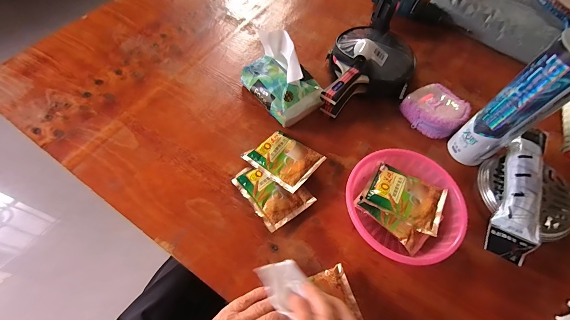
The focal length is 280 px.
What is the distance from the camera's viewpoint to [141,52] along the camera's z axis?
23.64 inches

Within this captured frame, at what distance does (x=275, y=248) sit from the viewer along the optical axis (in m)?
0.419

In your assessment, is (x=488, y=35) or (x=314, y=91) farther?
(x=488, y=35)

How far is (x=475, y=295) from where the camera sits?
0.401 m

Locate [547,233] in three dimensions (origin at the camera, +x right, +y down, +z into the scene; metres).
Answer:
(0.397, 0.111, 0.427)

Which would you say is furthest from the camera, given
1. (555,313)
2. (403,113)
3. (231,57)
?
(231,57)

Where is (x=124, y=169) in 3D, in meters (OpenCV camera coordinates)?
(-0.269, 0.016, 0.472)

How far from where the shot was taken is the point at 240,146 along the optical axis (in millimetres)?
501

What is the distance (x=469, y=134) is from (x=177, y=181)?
0.485 m

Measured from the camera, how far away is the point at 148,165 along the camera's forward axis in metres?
0.476

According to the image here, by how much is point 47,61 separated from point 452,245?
0.796 meters

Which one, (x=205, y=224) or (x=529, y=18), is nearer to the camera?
(x=205, y=224)

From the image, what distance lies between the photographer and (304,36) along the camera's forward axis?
641 mm

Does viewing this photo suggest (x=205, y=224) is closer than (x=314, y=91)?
Yes

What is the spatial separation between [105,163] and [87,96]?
0.160 m

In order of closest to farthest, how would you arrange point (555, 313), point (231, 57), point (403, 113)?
point (555, 313)
point (403, 113)
point (231, 57)

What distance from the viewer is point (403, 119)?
539mm

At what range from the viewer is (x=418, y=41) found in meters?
0.656

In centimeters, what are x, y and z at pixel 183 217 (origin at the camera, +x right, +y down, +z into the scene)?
(-15.6, 8.9, 43.6)

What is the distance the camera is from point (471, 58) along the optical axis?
643 millimetres

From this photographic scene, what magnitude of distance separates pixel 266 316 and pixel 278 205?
0.492ft

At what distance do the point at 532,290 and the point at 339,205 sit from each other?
295mm

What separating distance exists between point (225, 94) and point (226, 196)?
215 mm
